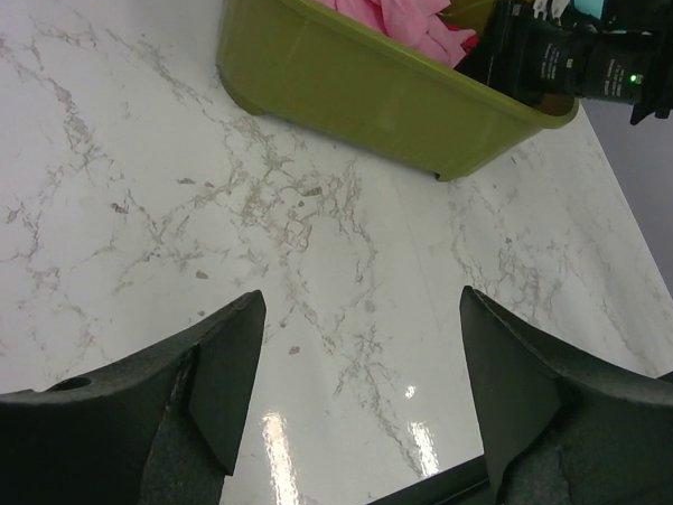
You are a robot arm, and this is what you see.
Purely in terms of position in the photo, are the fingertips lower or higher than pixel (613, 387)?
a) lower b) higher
b)
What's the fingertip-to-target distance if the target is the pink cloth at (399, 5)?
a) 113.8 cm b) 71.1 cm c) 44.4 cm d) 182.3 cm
c)
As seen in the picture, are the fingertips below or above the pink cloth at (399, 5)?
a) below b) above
a)
